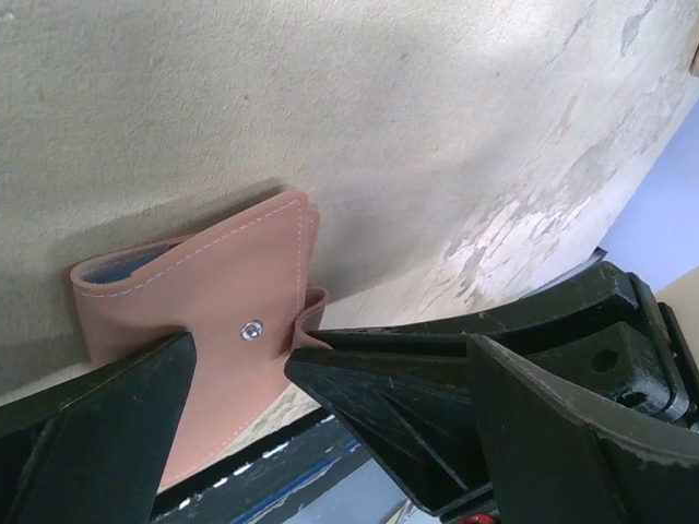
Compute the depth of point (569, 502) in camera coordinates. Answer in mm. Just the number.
80
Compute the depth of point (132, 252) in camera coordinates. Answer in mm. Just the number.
127
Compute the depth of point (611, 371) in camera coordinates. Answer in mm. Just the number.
129
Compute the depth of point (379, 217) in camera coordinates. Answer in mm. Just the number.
206
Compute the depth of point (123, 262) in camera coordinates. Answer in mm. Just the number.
126
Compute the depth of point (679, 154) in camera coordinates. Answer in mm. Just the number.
589
